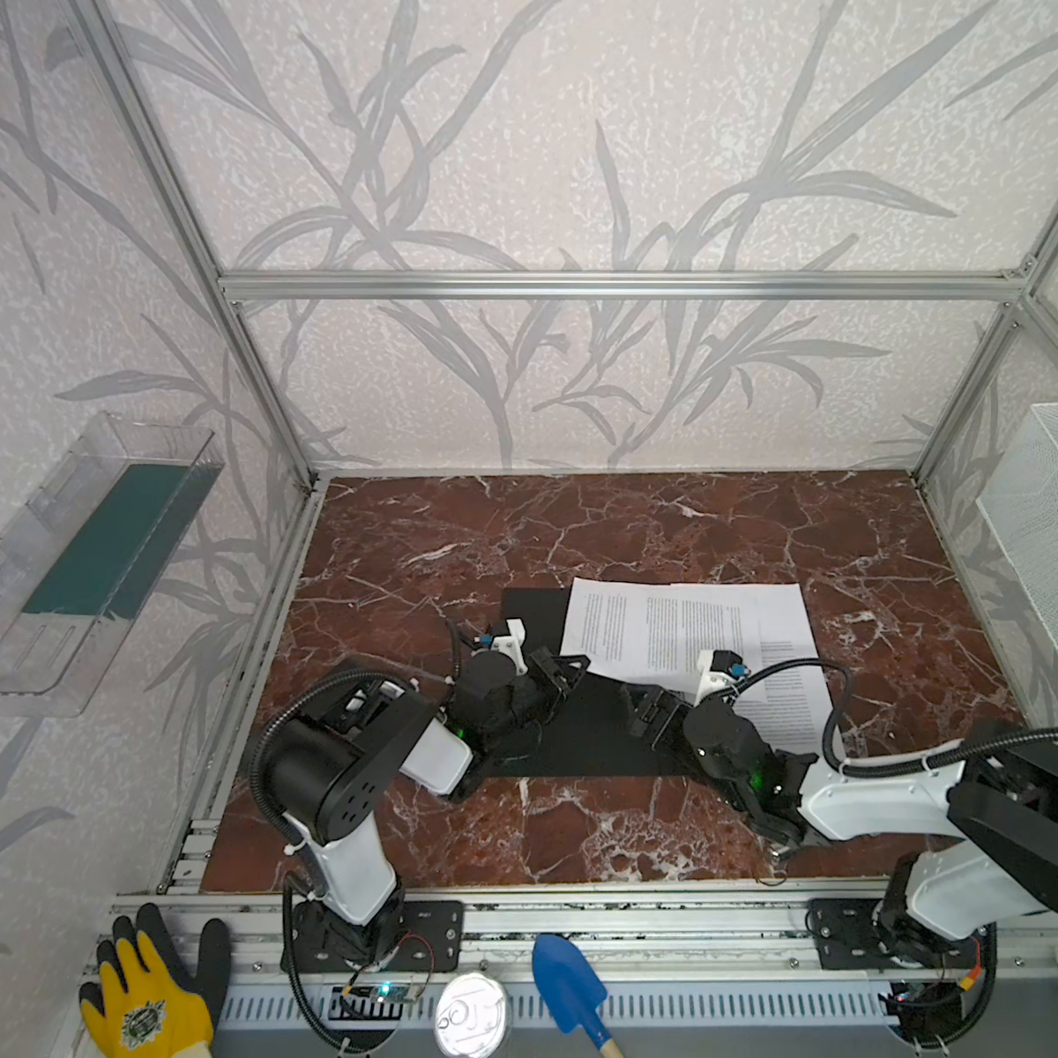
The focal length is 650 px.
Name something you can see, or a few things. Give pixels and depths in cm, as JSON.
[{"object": "green circuit board", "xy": [383, 1000], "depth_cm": 72.6}, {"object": "blue trowel", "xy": [571, 987], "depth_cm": 71.9}, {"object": "yellow black glove", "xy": [137, 1004], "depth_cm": 69.1}]
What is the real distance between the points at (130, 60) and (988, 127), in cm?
104.4
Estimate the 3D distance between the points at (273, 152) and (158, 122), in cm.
13.4
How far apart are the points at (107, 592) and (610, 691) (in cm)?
55.7
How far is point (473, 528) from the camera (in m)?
1.156
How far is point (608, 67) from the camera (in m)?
0.776
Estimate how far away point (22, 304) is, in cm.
65.5
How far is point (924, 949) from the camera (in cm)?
64.9
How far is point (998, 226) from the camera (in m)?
0.922
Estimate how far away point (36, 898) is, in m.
0.677
